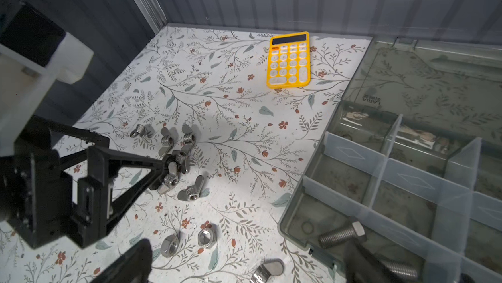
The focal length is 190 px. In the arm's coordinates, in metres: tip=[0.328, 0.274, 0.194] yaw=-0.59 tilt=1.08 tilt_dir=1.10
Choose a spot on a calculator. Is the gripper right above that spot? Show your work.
Calculator: at (289, 68)
Spot straight below the gripper: (278, 268)
Offset right in the image: about 0.056 m
Offset up in the image: about 0.322 m
Image right, in the arm's axes = (cos(yaw), sin(yaw)) = (cos(-0.59), sin(-0.59)) = (0.831, -0.556)
Image up, in the arm's axes = (-sin(yaw), cos(yaw)) = (0.556, 0.831)
Move = offset right * image right + offset up * image up = 0.056 * (0.831, -0.556) + 0.322 * (0.556, 0.831) = (0.226, 0.236) m
Target = tip + move = (0.328, 0.274) + (0.226, 0.236) = (0.554, 0.510) m
Length of the move = sqrt(0.226^2 + 0.236^2) = 0.327 m
Lined up (within 0.02 m)? 0.327 >= 0.02, so no
